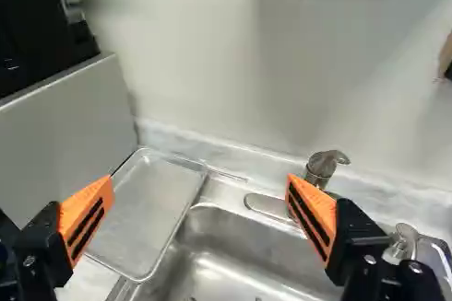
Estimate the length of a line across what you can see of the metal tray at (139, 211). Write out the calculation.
Real size: about 31.7 cm
Edge pixels: (109, 267), (171, 156)
Size in the image = sqrt((171 - 109)^2 + (267 - 156)^2) = 127 px
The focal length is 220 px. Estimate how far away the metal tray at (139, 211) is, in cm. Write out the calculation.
Depth = focal length * real size / size in the image = 220 * 31.7 / 127 = 54.9 cm
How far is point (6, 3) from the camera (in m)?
0.317
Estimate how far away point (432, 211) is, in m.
0.473
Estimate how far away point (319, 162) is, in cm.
41.6
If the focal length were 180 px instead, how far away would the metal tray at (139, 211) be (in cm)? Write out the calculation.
Depth = focal length * real size / size in the image = 180 * 31.7 / 127 = 44.9 cm
